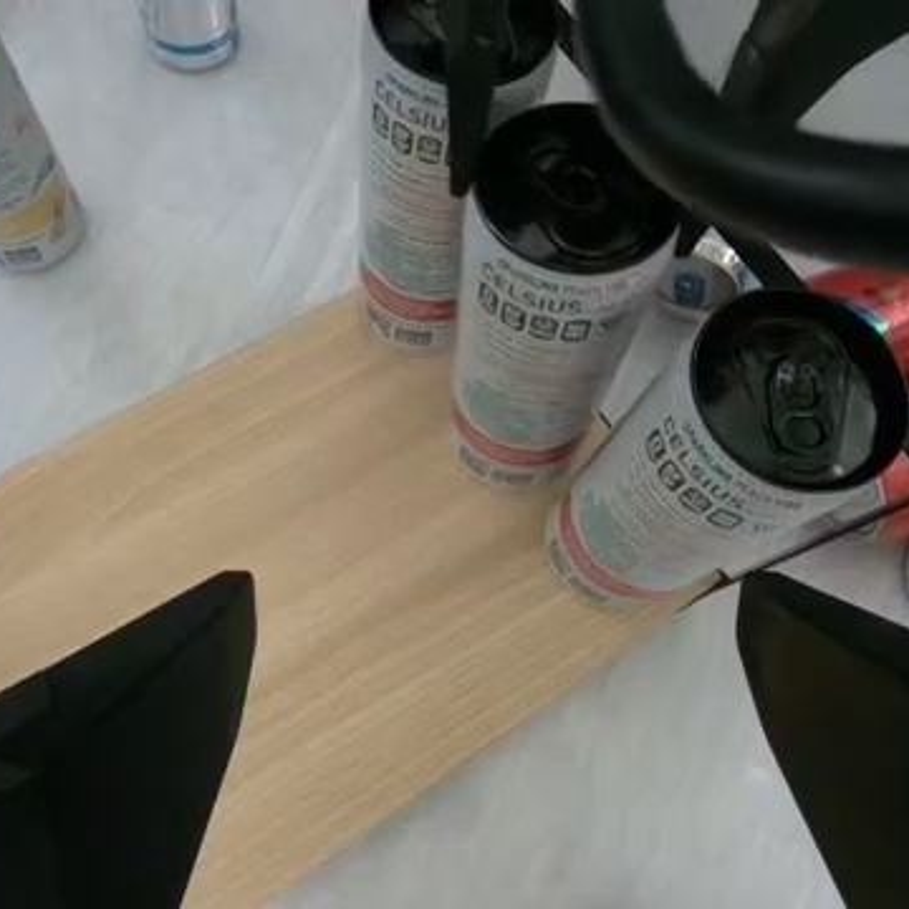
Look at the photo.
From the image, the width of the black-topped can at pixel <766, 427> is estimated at 4.9 centimeters.
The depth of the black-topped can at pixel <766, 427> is 19.5 centimeters.
